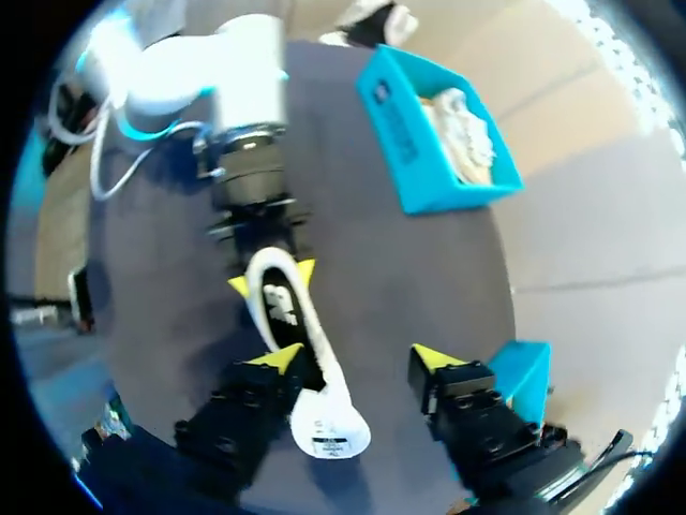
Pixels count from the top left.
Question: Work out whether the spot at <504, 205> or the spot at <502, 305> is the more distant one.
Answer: spot at <504, 205>

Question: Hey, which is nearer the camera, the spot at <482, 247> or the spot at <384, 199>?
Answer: spot at <384, 199>

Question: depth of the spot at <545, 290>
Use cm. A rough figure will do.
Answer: 125

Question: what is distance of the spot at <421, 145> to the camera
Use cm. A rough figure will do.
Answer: 34

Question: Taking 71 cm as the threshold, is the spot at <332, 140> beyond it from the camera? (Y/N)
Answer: N

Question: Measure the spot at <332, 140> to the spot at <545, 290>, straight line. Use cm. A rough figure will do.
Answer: 174

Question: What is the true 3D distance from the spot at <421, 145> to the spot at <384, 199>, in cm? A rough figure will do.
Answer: 13

